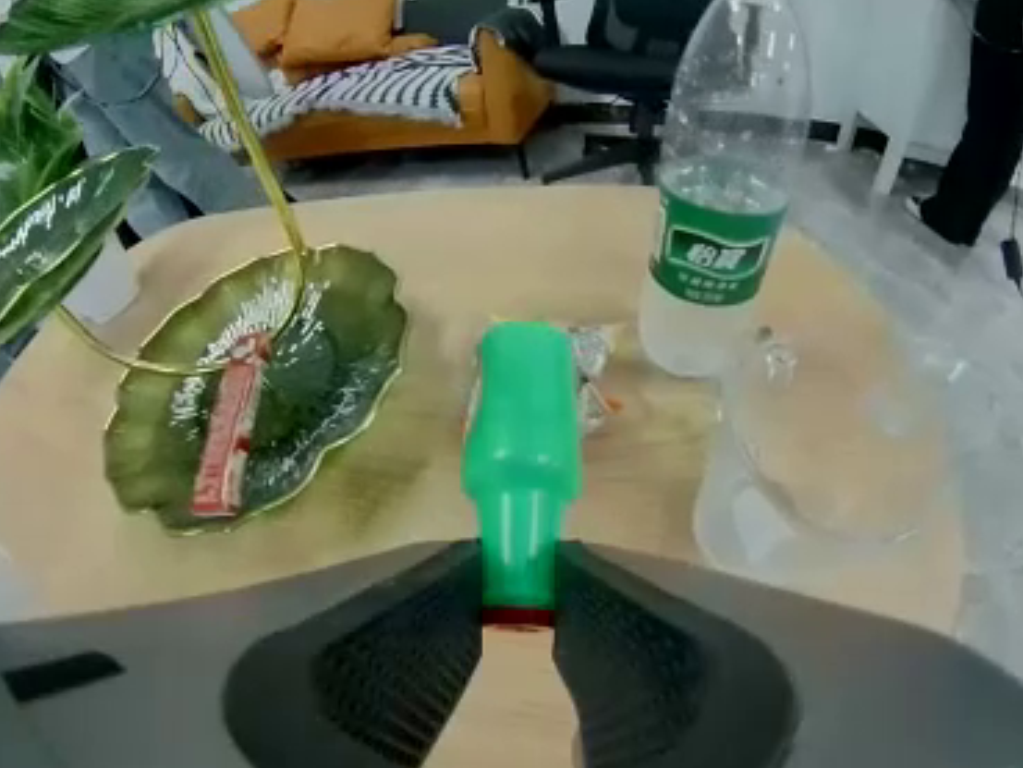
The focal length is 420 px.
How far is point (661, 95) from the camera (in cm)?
90.3
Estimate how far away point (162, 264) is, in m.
0.467
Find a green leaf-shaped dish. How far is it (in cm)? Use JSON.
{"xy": [309, 364], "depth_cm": 29.0}
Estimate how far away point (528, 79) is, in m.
1.328
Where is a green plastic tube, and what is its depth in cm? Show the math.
Location: (522, 425)
Endpoints: (512, 626), (527, 321)
Apparent span = √((527 - 512)² + (626 - 321)²) = 305 px
True span ≈ 9.0 cm
Depth = focal length · true span / apparent span = 420 · 9.0 / 305 = 12.4 cm
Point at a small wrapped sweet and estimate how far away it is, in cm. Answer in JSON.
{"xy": [589, 375], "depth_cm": 22.7}
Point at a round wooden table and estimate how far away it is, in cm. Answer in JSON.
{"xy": [475, 259], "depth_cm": 37.1}
